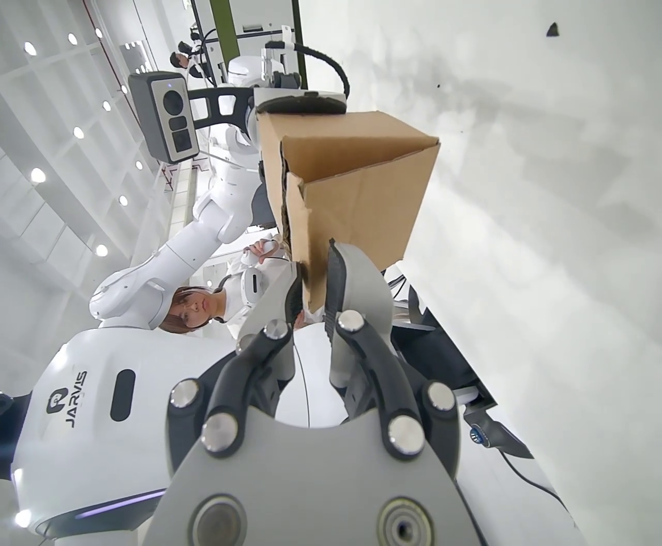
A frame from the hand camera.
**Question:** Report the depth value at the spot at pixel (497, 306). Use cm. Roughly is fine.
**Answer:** Somewhere near 22 centimetres.

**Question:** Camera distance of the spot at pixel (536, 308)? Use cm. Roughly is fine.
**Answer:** That's 18 centimetres.

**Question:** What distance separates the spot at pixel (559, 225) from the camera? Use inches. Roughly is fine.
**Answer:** Maybe 6 inches.

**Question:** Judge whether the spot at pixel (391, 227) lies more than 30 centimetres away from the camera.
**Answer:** No

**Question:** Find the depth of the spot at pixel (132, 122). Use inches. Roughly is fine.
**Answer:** Approximately 222 inches.

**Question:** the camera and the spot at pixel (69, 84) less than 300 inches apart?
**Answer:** Yes

